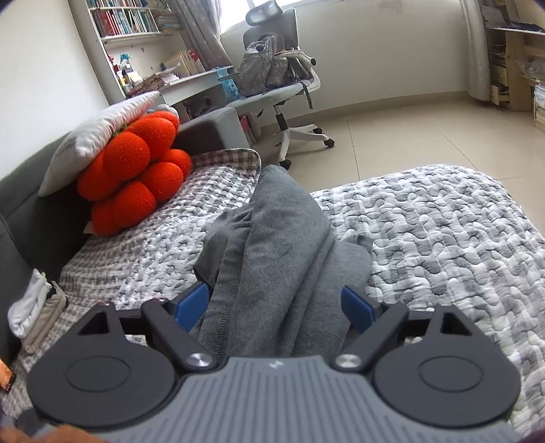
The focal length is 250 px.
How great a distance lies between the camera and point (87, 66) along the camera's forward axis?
37.35 inches

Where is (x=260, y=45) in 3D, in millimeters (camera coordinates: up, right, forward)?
(1139, -83, 1304)

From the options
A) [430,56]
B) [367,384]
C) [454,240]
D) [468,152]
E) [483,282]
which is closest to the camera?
[367,384]

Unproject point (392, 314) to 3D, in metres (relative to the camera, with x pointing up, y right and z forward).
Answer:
(-0.032, 0.042, 0.080)

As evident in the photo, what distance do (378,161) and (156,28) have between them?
185.9 cm

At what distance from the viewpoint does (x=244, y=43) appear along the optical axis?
1.502 m

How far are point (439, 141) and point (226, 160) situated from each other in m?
1.231

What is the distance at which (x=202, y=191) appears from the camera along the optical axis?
25.10 inches

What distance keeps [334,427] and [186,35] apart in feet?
7.957

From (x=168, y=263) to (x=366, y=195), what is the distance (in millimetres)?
316

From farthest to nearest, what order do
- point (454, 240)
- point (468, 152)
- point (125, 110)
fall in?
1. point (468, 152)
2. point (125, 110)
3. point (454, 240)

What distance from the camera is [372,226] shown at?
0.938ft

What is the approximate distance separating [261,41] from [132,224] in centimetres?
144.2

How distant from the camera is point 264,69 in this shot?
1.312 metres

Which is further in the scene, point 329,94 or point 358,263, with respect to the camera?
point 329,94

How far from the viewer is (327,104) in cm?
200.5

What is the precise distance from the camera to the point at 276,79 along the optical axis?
4.376ft

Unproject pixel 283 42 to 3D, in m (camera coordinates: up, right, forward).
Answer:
(1.162, 0.062, 1.299)

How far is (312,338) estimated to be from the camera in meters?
0.162

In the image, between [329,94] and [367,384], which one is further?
[329,94]

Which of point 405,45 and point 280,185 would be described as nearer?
point 280,185

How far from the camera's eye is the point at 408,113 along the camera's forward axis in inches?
64.50

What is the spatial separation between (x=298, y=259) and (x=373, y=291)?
0.087 m
